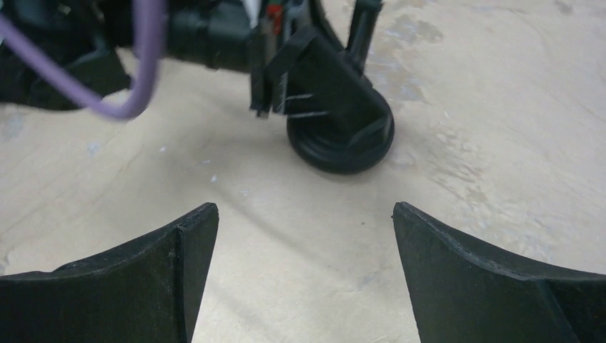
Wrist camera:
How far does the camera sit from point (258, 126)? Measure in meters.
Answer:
Roughly 0.349 meters from the viewpoint.
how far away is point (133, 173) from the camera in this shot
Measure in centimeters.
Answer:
Roughly 34.2 centimeters.
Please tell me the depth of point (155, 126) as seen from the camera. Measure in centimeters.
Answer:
That's 35.7 centimeters.
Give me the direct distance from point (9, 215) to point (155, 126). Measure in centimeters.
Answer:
approx 18.4 centimeters
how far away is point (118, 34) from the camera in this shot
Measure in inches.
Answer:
8.4 inches or so.
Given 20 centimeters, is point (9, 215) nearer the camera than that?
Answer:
no
